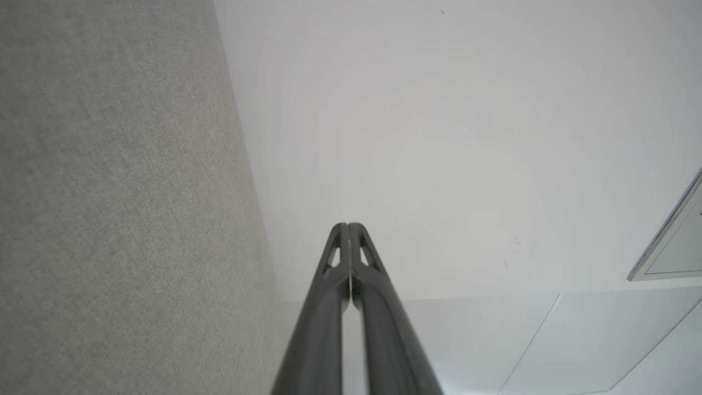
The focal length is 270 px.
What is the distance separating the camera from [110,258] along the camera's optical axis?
16.1cm

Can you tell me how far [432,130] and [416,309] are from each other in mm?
622

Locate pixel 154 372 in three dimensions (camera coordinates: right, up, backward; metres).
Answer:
(-0.143, -0.137, -0.193)

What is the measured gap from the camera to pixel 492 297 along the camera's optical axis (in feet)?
2.78

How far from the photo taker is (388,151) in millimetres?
606

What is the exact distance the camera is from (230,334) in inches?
12.08

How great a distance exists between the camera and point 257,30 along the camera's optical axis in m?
0.48

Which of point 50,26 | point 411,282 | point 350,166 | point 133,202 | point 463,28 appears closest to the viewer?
point 50,26

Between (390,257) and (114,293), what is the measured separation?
682mm

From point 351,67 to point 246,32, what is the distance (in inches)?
7.77

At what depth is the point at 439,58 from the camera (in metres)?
0.51

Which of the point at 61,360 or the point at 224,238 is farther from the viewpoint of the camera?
the point at 224,238

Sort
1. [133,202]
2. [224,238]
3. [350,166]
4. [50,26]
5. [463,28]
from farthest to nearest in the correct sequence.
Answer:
[350,166] > [463,28] > [224,238] > [133,202] > [50,26]

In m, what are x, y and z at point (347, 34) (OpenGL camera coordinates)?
(-0.002, 0.275, -0.488)

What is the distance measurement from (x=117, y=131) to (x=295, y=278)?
728 mm

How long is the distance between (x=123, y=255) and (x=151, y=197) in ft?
0.15

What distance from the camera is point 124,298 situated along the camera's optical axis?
169 mm

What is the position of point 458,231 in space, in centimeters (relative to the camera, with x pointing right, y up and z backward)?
(29.3, -11.7, -72.8)

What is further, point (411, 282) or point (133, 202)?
point (411, 282)

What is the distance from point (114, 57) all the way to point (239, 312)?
288mm

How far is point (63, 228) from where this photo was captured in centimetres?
13.6

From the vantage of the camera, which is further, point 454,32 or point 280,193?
point 280,193

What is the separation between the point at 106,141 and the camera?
16.2 cm
